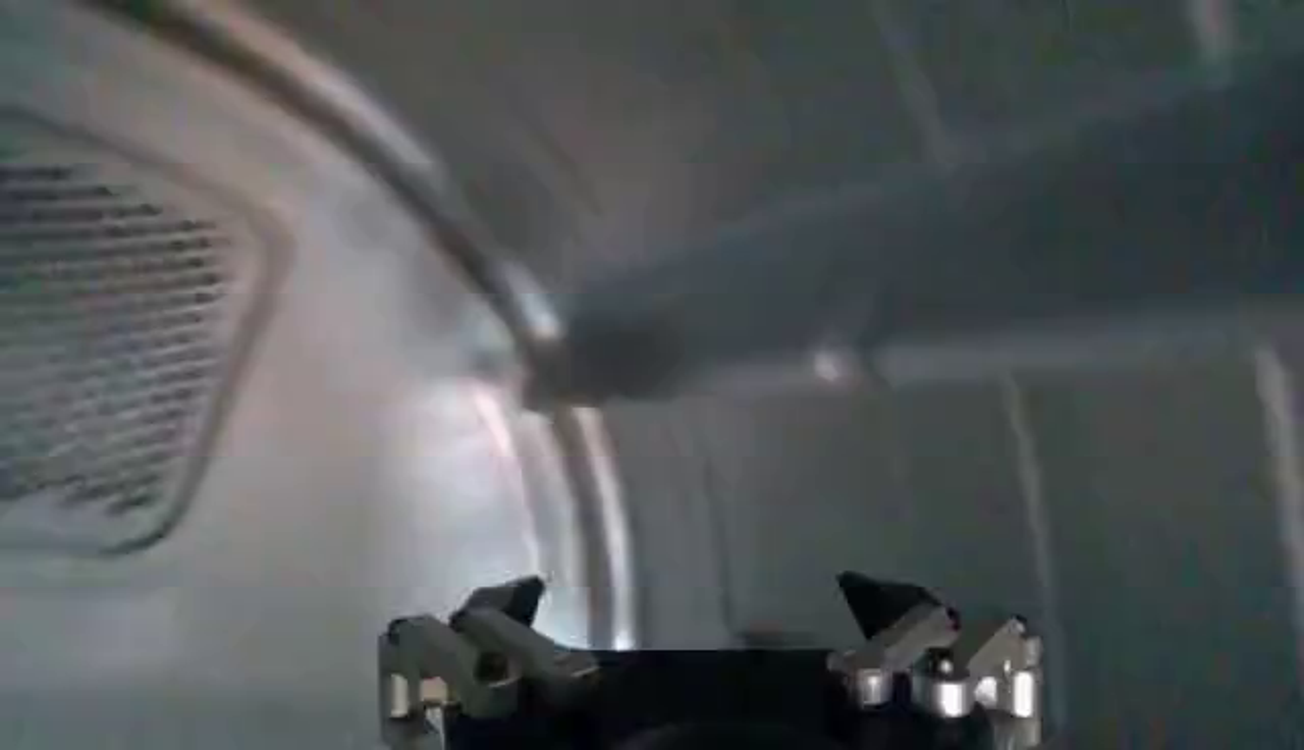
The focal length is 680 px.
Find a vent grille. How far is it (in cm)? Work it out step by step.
Position in the image: (102, 347)
Endpoints: (143, 149), (143, 549)
Apparent span = 549 - 149 = 400 px
Actual span ≈ 15.8 cm
Depth = focal length · actual span / apparent span = 680 · 15.8 / 400 = 26.9 cm
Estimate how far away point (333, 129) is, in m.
0.283
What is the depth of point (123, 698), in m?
0.267
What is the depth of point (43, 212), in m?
0.245
